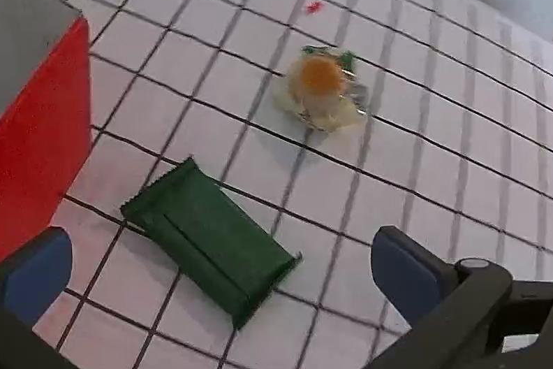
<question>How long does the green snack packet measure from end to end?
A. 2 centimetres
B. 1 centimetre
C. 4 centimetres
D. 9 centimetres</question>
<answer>D. 9 centimetres</answer>
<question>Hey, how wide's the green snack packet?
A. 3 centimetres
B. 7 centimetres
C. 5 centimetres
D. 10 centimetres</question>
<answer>C. 5 centimetres</answer>
